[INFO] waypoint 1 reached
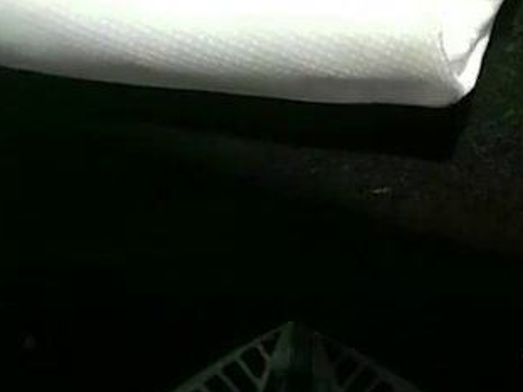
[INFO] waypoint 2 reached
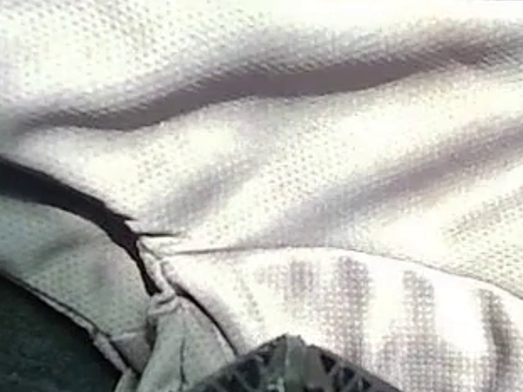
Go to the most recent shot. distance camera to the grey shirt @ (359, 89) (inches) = 5.7
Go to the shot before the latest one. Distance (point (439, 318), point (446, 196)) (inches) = 1.2
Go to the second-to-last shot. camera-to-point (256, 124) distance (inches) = 6.8
